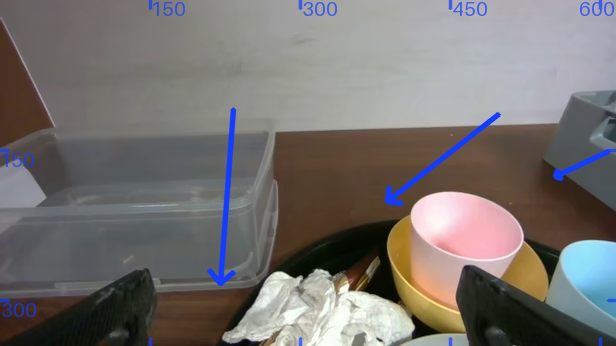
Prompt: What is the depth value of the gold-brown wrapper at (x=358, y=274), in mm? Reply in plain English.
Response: Its depth is about 269 millimetres.

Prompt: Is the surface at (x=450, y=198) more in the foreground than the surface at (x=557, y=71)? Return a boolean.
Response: true

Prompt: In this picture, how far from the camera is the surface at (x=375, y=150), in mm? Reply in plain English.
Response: Looks like 537 millimetres.

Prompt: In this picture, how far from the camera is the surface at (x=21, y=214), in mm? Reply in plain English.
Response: About 252 millimetres.

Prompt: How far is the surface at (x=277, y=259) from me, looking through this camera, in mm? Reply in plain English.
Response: Close to 334 millimetres.

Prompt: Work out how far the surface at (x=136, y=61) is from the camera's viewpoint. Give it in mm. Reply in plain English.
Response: I'd estimate 562 millimetres.

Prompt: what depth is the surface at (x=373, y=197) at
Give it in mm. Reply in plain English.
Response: Approximately 421 millimetres.

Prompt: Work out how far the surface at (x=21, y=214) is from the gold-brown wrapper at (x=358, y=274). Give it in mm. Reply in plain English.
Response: I get 283 millimetres.

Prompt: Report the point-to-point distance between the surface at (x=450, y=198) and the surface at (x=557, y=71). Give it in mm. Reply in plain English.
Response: The distance is about 491 millimetres.

